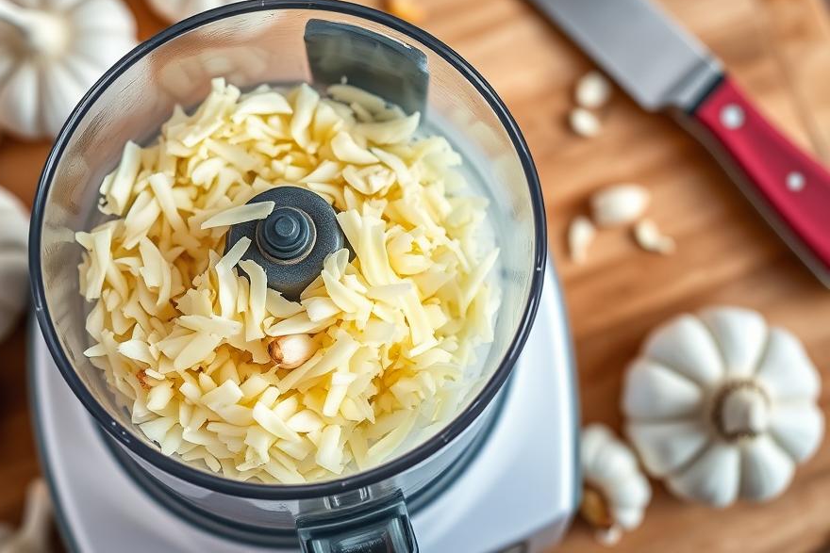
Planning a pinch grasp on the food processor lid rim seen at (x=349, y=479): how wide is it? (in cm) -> 12.0
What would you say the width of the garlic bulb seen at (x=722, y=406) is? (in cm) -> 6.0
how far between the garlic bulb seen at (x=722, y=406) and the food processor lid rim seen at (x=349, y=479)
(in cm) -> 15.9
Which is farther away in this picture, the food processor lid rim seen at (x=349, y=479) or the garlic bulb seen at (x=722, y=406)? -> garlic bulb
